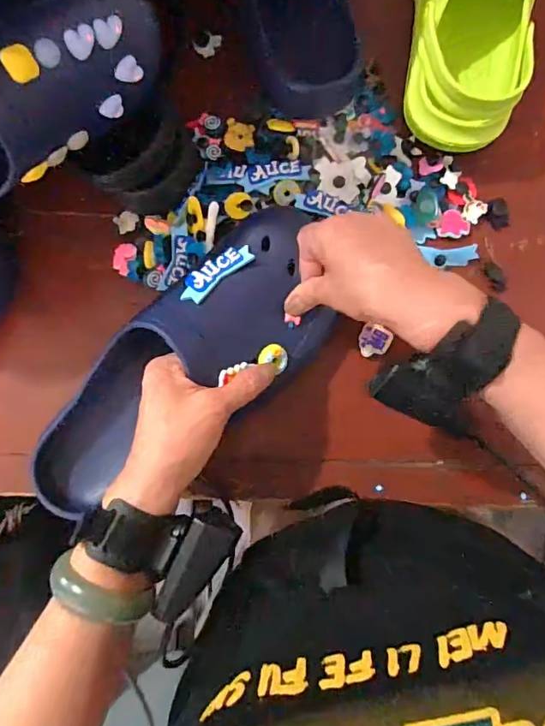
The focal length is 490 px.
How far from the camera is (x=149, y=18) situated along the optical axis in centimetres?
33.2

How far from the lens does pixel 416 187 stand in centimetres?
40.9

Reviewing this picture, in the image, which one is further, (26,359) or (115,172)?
(26,359)

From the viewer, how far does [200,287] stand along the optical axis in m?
0.35

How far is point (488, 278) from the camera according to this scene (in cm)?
42.0

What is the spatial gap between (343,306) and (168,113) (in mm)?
215

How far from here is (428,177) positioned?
409 mm

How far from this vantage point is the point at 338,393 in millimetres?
429

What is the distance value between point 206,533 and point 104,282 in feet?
0.80

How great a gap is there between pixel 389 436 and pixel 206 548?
0.17 meters

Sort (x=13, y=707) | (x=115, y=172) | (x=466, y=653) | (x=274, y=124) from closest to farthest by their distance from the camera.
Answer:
1. (x=466, y=653)
2. (x=13, y=707)
3. (x=115, y=172)
4. (x=274, y=124)

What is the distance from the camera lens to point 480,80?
0.40 meters

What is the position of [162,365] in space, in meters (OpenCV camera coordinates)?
(-0.074, 0.000, 0.338)

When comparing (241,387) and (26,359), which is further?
(26,359)

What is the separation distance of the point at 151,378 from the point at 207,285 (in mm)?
77

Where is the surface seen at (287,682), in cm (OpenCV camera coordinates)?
(0.7, 13.8, 23.0)

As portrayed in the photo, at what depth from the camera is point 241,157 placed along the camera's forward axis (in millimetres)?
427

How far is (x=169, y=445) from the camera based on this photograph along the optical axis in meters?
0.32

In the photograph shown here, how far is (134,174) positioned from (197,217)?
0.196 ft

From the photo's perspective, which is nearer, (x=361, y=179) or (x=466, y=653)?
(x=466, y=653)

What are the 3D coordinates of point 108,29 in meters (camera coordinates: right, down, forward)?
(-0.103, -0.210, 0.291)

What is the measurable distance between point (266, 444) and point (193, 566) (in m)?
0.13

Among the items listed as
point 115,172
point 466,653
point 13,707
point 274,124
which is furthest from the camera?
point 274,124
